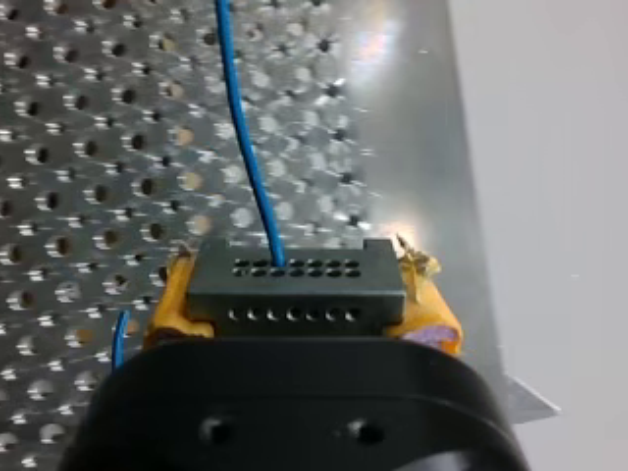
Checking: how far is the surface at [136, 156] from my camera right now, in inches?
~10.1 in
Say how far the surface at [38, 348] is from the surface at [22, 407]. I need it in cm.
~2.7 cm
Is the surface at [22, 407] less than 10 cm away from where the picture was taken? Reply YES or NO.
NO
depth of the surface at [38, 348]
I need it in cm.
~25.3 cm
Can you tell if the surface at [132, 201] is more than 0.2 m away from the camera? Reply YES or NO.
YES
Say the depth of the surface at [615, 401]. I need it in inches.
~12.8 in
